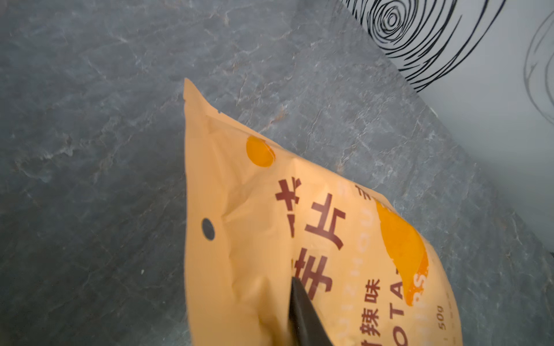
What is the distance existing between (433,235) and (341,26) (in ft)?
1.188

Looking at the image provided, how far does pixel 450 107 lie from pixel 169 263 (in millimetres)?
521

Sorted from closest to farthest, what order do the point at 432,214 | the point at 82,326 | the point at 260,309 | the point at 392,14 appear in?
the point at 260,309 → the point at 82,326 → the point at 432,214 → the point at 392,14

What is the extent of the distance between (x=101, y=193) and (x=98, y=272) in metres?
0.059

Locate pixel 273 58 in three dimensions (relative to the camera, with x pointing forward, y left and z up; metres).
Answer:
(0.281, 0.003, 0.160)

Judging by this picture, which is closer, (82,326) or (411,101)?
(82,326)

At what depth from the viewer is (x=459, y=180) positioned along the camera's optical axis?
0.305 metres

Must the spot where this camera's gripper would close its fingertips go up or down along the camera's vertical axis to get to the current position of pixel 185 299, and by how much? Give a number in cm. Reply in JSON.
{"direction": "down", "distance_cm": 4.1}

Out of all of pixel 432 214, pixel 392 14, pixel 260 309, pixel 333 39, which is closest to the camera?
pixel 260 309

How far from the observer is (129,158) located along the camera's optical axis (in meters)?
0.180

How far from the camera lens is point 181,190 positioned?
182 mm

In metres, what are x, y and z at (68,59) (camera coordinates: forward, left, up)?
(0.196, 0.210, 0.111)

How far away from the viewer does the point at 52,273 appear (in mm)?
138

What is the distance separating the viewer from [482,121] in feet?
1.150

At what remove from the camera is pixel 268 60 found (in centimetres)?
27.7

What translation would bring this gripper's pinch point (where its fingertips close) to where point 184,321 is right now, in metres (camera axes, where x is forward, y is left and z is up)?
(0.055, 0.070, -0.054)

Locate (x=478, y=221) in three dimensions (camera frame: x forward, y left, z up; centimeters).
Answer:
(28.5, -30.0, -6.3)

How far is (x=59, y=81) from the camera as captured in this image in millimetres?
186

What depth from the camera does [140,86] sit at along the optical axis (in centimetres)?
20.8

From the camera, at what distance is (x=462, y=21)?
0.323m

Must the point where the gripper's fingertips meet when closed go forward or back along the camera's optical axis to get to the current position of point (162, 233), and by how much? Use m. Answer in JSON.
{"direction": "forward", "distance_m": 0.071}

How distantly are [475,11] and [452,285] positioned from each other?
15.31 inches

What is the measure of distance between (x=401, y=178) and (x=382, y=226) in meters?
0.181

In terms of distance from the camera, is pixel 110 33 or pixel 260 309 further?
pixel 110 33

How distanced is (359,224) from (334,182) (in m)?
0.028

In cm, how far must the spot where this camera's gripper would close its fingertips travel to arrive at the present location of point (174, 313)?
10.6
